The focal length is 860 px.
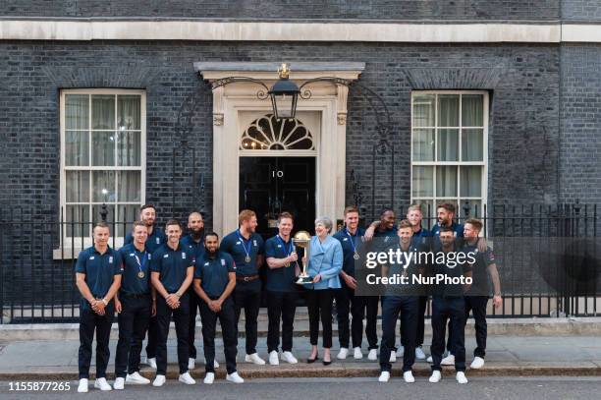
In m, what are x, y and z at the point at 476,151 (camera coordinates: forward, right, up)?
(13.27, 2.73, 0.75)

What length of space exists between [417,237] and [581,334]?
3.32m

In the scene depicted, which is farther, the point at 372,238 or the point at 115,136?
the point at 115,136

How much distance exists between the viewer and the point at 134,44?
12578 millimetres

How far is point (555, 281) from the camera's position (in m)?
12.2

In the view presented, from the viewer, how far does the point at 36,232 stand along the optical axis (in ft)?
40.9

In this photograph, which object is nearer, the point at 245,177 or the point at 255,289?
the point at 255,289

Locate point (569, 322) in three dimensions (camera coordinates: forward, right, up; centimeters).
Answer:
(1155, 363, -166)

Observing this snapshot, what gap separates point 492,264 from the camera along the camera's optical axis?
31.8ft

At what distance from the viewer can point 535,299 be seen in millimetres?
12758

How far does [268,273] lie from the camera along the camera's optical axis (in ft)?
32.6

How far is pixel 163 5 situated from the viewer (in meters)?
12.5

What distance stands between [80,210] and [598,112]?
7.97 meters

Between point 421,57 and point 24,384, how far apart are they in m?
7.28

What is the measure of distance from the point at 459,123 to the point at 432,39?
1.39 m

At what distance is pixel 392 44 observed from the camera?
12773mm

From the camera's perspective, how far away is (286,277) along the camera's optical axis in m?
9.89

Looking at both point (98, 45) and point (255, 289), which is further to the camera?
point (98, 45)

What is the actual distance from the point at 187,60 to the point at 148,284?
4.59 m

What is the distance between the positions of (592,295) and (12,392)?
27.2ft

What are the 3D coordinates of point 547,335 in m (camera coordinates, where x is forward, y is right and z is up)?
(11.49, 3.32, -1.82)
